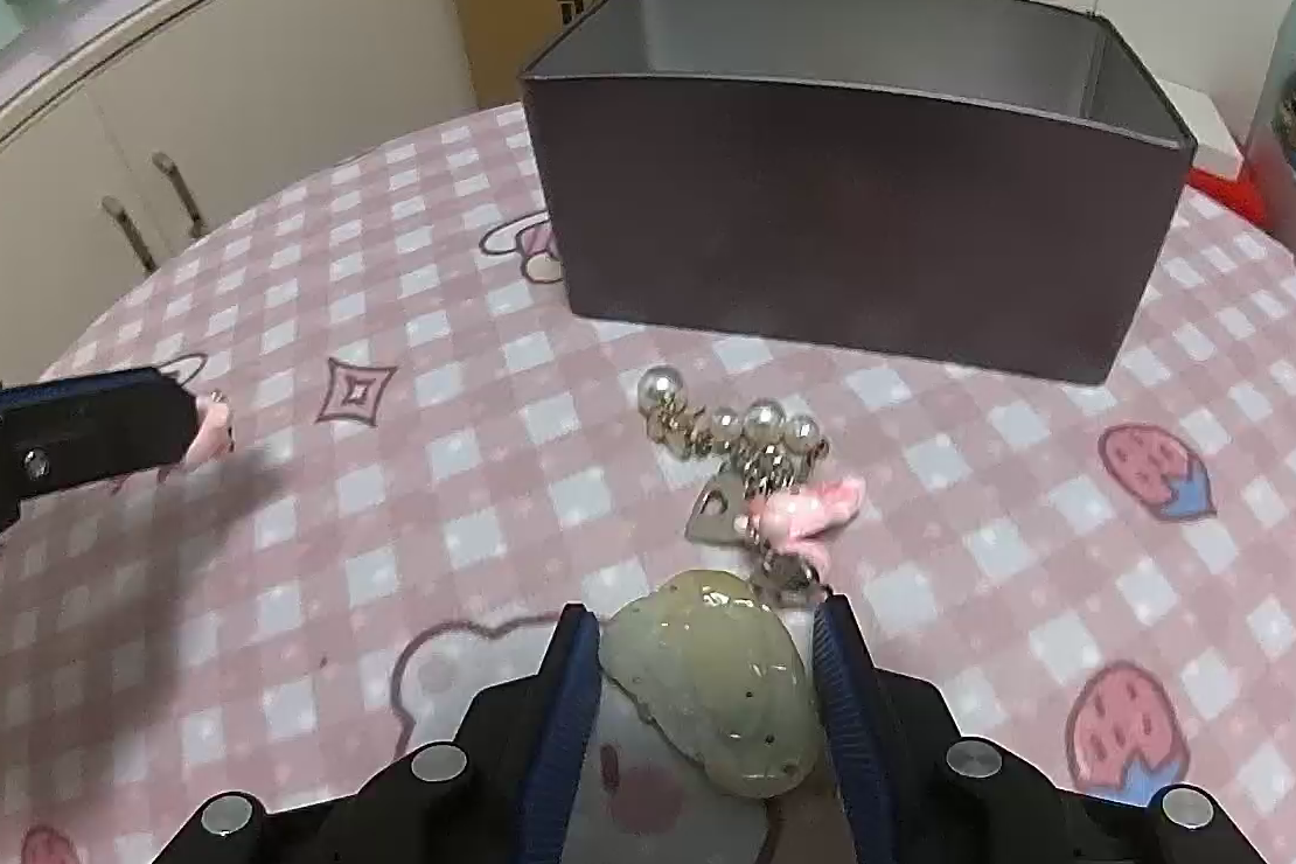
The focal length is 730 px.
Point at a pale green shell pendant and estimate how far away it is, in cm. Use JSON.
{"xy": [719, 695], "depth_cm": 11.4}
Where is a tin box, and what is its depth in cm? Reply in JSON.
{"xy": [854, 216], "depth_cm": 14.3}
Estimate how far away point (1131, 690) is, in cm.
11.5
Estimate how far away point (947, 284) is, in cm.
15.0
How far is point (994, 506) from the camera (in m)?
0.14
